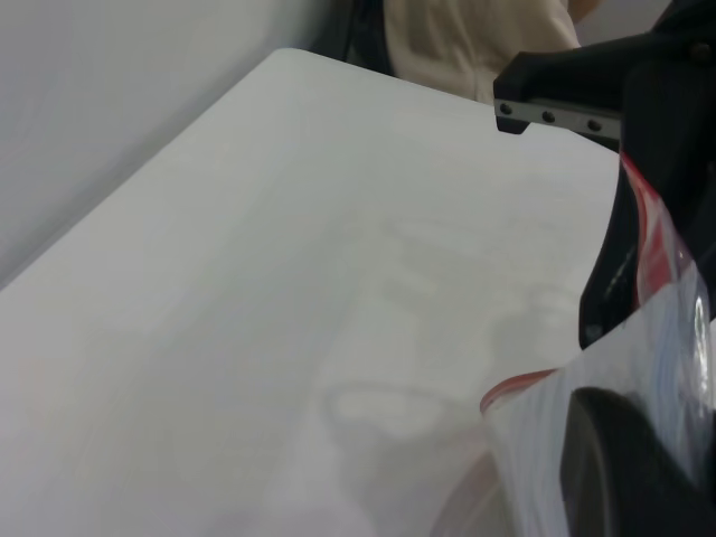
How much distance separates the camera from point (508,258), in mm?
539 mm
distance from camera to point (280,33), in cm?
74.7 cm
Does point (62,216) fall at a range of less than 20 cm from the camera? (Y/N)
N
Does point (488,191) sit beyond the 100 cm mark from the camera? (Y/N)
N
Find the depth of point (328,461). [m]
0.353 m
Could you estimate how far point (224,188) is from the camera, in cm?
54.5 cm
